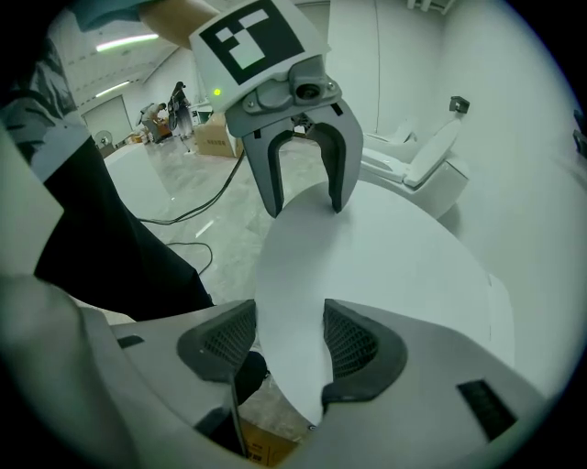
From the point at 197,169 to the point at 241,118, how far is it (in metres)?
1.714

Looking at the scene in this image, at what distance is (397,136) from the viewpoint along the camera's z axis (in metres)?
1.113

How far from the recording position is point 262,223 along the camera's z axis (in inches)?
34.58

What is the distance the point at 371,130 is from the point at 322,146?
7.408ft

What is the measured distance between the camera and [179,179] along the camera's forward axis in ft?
3.932

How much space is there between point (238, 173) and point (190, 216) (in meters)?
0.624

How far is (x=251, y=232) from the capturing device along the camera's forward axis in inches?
32.99

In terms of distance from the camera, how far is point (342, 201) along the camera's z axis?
14.4 cm

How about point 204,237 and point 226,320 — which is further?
point 204,237

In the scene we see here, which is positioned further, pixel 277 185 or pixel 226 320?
pixel 277 185

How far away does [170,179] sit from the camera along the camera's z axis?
1.210m

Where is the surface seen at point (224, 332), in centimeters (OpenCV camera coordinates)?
(-3.8, 5.5, 6.4)

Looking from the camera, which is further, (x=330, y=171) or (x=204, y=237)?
(x=204, y=237)

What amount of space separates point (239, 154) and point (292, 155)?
0.628 metres

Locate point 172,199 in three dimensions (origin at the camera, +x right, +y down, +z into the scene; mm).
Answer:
(-1072, -315, 1005)

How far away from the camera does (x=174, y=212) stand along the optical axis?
2.985ft

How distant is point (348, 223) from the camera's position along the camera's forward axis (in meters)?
0.135

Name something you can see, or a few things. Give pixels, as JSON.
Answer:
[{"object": "white oval toilet lid", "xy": [394, 274]}]
